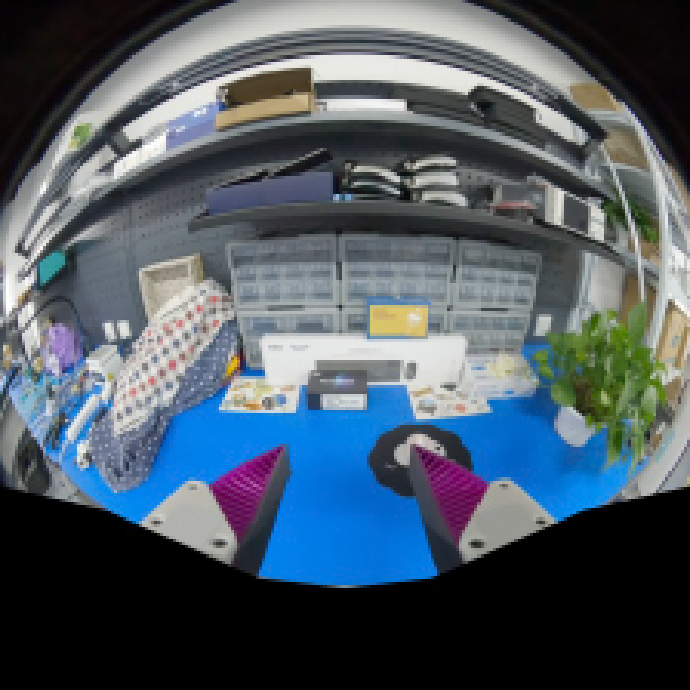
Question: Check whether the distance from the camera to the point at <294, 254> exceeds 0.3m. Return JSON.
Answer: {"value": true}

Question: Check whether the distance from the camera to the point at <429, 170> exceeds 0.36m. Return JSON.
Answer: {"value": true}

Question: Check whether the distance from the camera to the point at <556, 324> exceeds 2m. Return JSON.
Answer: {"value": false}

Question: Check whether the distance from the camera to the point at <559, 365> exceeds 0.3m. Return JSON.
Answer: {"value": true}

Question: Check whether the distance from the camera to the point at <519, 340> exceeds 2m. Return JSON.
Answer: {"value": false}

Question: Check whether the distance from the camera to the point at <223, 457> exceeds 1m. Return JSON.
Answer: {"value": false}

